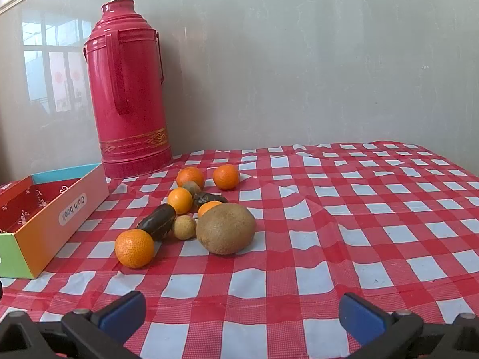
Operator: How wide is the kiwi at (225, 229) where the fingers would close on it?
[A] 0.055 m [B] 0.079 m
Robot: [A]
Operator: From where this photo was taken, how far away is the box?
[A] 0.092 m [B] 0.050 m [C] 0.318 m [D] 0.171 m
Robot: [C]
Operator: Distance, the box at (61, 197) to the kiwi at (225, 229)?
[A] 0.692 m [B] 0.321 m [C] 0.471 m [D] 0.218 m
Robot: [D]
